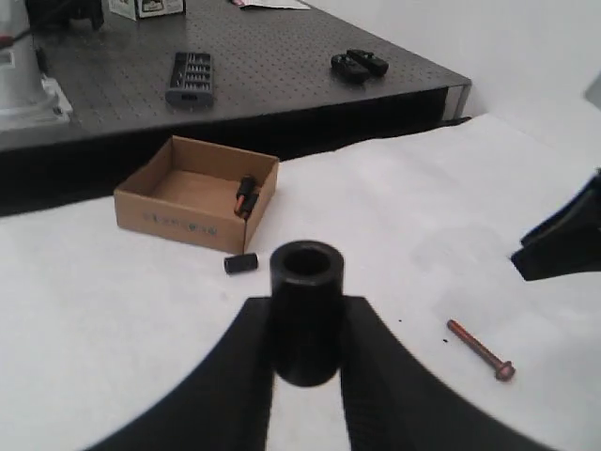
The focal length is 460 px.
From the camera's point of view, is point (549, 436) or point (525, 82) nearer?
point (549, 436)

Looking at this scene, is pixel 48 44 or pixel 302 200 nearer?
pixel 302 200

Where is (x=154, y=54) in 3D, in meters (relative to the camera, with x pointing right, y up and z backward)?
(-0.252, 0.261, -0.804)

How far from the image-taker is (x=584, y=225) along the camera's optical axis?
30.0cm

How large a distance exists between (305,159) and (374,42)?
46.2 centimetres

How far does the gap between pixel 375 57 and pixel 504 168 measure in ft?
1.014

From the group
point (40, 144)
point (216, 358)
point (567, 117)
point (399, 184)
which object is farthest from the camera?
point (567, 117)

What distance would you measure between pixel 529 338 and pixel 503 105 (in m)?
0.518

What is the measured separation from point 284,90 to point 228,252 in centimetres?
34.6

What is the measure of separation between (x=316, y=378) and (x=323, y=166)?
567 millimetres

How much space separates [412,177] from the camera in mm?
673

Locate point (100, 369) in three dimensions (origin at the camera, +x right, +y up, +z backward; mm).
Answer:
(-159, -130, -371)

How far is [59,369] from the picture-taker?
14.48 inches

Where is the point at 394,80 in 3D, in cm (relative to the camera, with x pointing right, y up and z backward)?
(17.0, 22.7, -84.2)

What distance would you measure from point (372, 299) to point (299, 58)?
0.554 m

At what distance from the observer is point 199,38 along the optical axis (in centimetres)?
90.1

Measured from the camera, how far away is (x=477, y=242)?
0.561m

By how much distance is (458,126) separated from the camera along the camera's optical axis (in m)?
0.830

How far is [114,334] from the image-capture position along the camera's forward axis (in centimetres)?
40.0

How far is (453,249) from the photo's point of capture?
0.546 metres

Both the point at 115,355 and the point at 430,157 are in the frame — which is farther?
the point at 430,157

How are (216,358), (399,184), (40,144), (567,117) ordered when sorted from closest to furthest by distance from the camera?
(216,358) < (40,144) < (399,184) < (567,117)

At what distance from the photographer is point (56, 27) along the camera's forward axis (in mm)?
849
